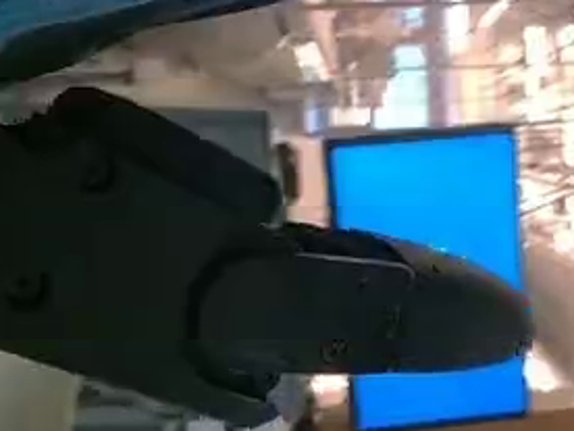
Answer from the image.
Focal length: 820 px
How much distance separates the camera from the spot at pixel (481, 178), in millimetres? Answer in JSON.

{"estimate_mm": 1179}

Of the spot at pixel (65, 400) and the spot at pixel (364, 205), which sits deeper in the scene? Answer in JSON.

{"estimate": "spot at pixel (364, 205)"}

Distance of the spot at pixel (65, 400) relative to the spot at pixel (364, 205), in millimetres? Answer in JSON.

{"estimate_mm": 770}

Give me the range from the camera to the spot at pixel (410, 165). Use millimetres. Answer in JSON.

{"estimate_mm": 1177}

